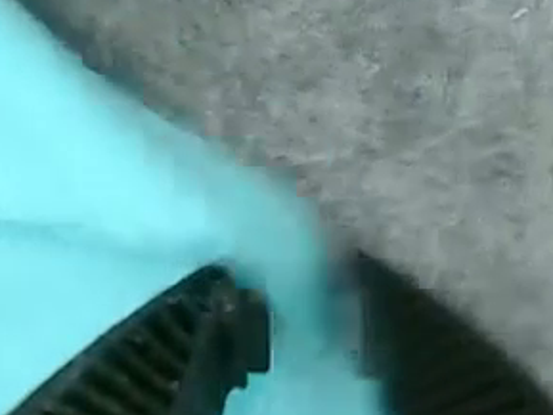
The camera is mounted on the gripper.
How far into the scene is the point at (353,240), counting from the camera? 18.6 cm or so.
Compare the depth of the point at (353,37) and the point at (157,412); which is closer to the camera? The nearer one is the point at (157,412).
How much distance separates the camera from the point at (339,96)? Its depth is about 17.5 cm.
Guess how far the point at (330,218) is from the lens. 18.4 cm, roughly.
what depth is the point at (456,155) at Roughly 17.8 cm from the viewpoint.
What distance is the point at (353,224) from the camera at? Roughly 18.5 cm.
